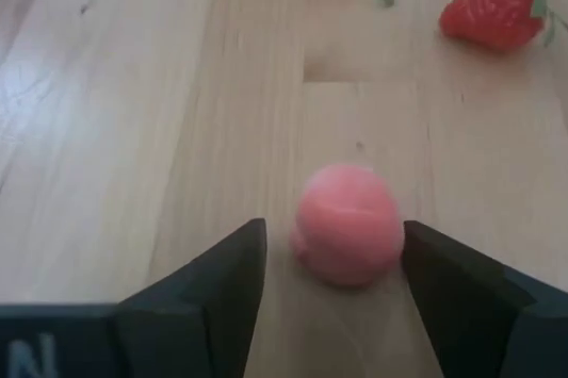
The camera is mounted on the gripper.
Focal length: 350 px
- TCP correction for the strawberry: 0.057 m to the right / 0.068 m up.
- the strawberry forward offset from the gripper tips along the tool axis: 0.038 m.
